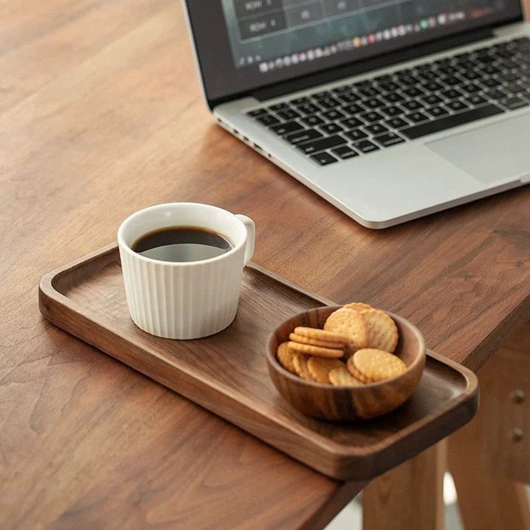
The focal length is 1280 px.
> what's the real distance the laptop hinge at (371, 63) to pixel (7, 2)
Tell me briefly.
Looks like 44.5cm.
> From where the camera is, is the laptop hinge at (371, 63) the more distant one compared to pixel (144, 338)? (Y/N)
Y
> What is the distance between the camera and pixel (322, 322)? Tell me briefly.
81.1cm from the camera.
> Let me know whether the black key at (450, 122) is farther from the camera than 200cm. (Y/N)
N
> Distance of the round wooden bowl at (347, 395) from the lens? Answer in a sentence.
The camera is 74.8cm from the round wooden bowl at (347, 395).
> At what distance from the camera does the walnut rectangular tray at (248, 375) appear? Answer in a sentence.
The depth is 81.8cm.
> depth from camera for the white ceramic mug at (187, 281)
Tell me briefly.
About 81.8cm from the camera.
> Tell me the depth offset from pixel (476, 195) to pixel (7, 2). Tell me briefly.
By about 39.4cm.
